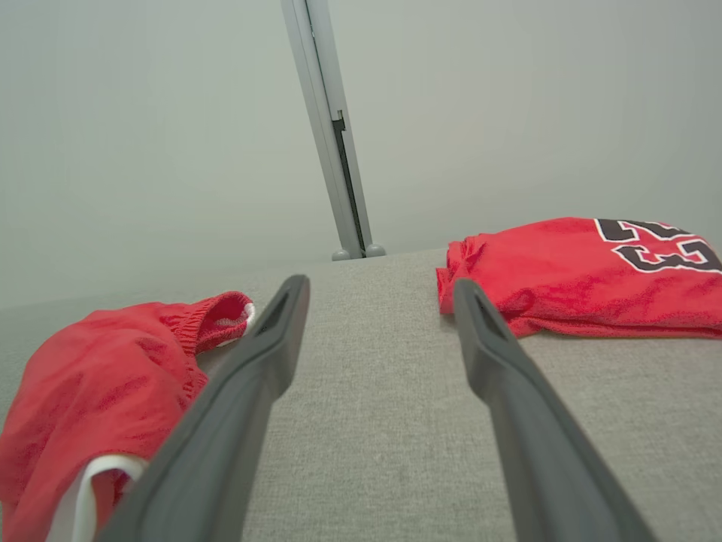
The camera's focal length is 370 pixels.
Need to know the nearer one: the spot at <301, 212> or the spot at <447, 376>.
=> Should be the spot at <447, 376>.
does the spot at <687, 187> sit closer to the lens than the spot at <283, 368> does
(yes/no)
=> No.
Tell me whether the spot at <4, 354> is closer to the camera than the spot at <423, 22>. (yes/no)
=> Yes.
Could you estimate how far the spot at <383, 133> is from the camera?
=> That's 24.4 inches.
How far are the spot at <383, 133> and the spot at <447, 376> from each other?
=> Estimated: 19.1 inches.
